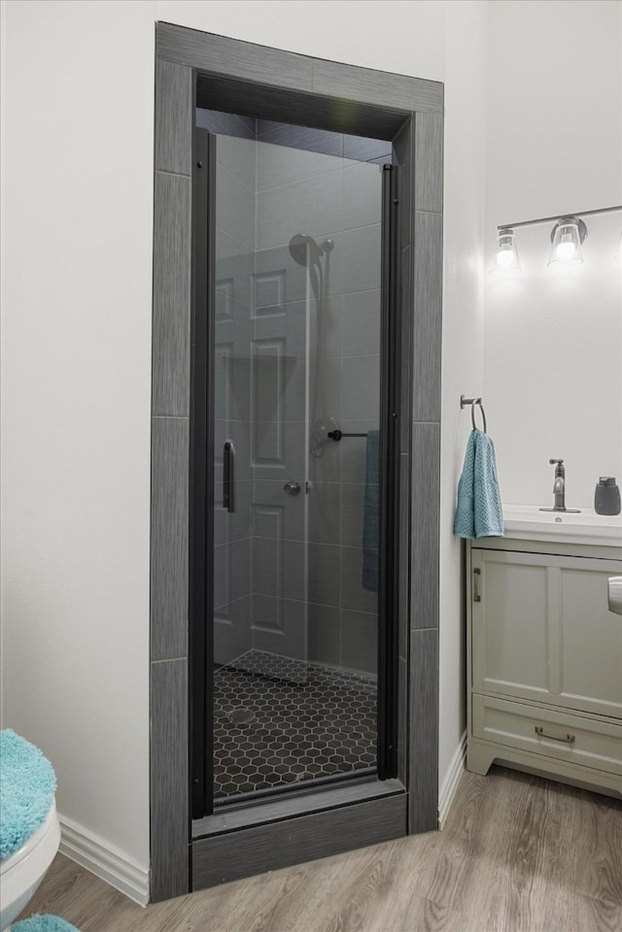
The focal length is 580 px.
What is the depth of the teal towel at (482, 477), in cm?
188.4
